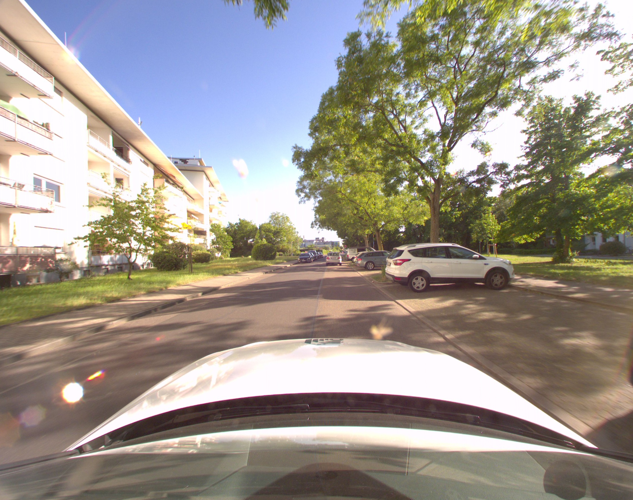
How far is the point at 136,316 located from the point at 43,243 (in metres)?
12.5

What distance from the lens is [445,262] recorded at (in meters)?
8.31

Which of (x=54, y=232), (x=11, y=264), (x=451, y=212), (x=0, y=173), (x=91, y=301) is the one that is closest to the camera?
(x=91, y=301)

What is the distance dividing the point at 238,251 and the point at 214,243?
121 feet

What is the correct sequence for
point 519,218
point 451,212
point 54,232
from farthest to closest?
point 451,212
point 519,218
point 54,232

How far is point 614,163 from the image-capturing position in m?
11.6

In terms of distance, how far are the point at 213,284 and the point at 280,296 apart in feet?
17.8

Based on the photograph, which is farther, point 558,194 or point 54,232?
point 558,194

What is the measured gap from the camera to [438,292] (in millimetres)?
8029

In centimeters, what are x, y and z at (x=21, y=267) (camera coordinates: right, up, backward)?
(-1258, -80, -993)

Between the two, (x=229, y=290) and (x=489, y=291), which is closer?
(x=489, y=291)

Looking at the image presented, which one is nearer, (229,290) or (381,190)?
(229,290)

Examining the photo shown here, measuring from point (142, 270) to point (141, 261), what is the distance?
4989 mm

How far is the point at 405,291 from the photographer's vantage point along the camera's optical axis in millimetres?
8416

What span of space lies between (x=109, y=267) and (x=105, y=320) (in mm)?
17373

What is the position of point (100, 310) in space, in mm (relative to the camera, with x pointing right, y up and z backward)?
(-6005, -1673, -6436)

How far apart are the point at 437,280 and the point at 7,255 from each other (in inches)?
657

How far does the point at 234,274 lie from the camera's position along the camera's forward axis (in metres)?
16.6

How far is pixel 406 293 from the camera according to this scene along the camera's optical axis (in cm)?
812

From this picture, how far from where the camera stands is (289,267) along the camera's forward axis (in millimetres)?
24280

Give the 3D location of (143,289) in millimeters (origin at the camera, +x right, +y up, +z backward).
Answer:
(-6903, -1562, -9219)

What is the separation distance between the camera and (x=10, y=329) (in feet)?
16.0

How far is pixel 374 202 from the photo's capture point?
23.8 metres
